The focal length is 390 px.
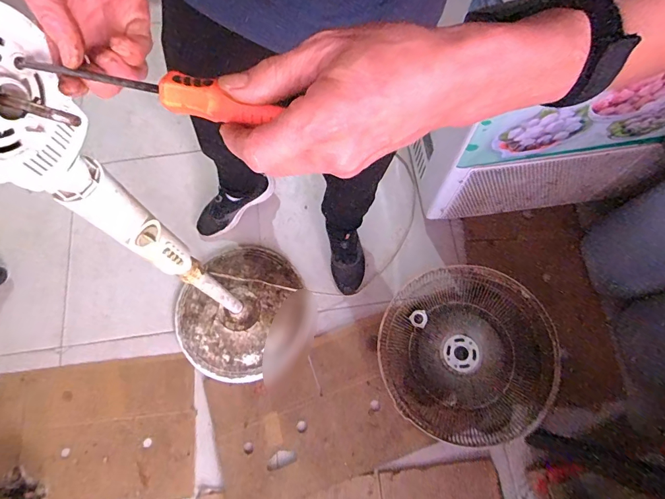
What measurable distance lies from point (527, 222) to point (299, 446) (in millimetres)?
913

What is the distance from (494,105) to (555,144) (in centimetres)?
71.2

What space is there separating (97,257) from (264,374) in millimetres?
629

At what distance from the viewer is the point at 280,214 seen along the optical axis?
4.047 feet

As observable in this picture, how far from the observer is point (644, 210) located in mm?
898

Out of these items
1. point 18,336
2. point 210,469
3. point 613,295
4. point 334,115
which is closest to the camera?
point 334,115

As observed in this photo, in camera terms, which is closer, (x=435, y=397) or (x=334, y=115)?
(x=334, y=115)

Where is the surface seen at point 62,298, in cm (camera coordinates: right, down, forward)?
(-78.3, 14.3, 114.4)

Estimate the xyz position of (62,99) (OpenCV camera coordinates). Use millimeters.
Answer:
(-220, -121, 320)

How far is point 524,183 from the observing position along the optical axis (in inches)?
41.58

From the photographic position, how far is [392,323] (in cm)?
105.6

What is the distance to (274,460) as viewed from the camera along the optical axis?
38.81 inches

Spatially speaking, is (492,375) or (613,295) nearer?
(613,295)

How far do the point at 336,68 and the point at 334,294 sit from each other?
96.4 cm

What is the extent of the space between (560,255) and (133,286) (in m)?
1.23

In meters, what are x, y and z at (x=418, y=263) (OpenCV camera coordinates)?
(0.248, 0.041, 1.136)

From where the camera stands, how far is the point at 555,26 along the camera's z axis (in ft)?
0.74

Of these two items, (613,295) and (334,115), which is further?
(613,295)

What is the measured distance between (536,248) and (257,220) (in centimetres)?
83.2

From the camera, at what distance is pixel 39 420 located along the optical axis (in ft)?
3.37

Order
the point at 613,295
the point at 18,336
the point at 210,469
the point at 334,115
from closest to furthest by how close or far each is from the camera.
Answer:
1. the point at 334,115
2. the point at 613,295
3. the point at 210,469
4. the point at 18,336

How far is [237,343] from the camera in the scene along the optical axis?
3.469ft

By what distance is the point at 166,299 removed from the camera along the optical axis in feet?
3.80
